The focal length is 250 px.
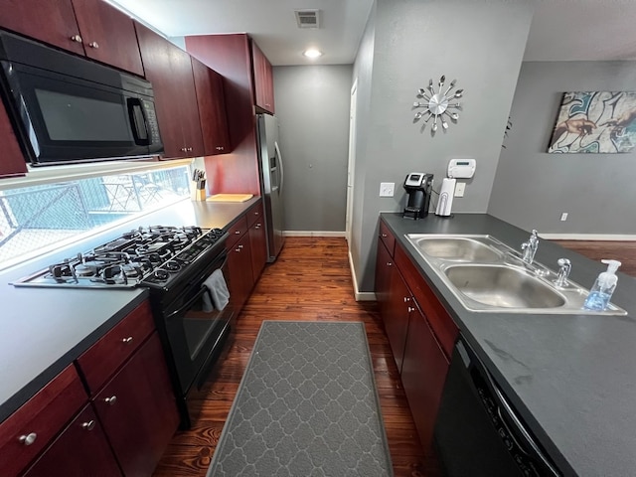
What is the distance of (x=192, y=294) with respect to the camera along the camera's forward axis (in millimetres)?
1387

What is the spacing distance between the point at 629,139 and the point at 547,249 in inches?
160

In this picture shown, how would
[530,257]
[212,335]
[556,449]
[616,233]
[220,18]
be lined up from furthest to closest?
[616,233], [220,18], [212,335], [530,257], [556,449]

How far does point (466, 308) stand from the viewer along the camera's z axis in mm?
930

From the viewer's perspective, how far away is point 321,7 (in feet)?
6.69

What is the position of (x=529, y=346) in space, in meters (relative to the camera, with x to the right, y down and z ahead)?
(0.64, 0.33, 0.77)

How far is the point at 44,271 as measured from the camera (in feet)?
4.01

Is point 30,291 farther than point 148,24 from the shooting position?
No

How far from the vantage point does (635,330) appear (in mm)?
821

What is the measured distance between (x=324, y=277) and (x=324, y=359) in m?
1.24

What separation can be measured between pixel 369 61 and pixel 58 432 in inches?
105

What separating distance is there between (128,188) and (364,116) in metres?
2.11

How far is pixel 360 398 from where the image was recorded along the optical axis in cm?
161

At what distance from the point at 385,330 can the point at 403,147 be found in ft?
5.07

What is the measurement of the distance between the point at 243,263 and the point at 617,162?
17.8ft

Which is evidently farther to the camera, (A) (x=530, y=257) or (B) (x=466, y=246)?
(B) (x=466, y=246)

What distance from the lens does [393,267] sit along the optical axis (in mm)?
1853

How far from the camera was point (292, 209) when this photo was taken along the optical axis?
4266mm

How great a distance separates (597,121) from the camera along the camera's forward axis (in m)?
3.55

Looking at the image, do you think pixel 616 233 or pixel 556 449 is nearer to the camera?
pixel 556 449

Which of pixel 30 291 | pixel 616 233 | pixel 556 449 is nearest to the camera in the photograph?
pixel 556 449

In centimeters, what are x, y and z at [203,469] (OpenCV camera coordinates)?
(-58, 116, 127)

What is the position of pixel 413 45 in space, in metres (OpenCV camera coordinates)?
(0.70, -1.41, 1.84)
